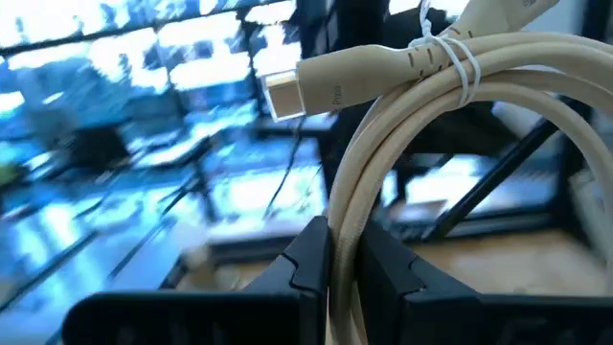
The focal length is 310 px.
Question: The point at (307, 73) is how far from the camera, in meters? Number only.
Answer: 0.102

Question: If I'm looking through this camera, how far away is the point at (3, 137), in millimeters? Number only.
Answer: 2759

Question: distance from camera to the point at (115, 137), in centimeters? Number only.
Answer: 211.9

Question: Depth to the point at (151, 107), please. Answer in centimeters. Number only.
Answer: 302.0

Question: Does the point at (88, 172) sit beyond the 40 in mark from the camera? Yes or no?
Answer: yes

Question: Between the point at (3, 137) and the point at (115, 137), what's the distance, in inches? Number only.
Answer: 61.1

